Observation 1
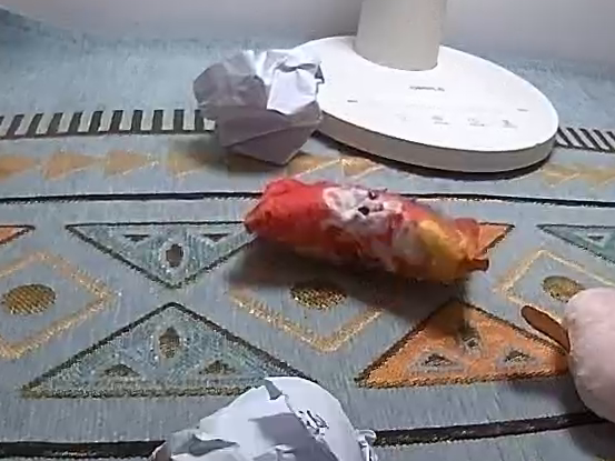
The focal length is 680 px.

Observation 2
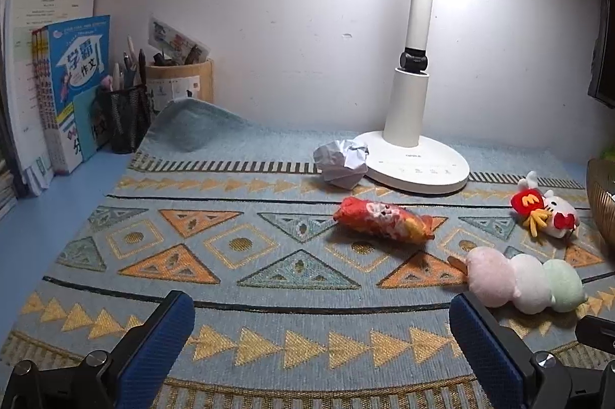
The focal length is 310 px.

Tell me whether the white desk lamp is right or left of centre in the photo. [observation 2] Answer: right
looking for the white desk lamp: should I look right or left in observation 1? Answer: right
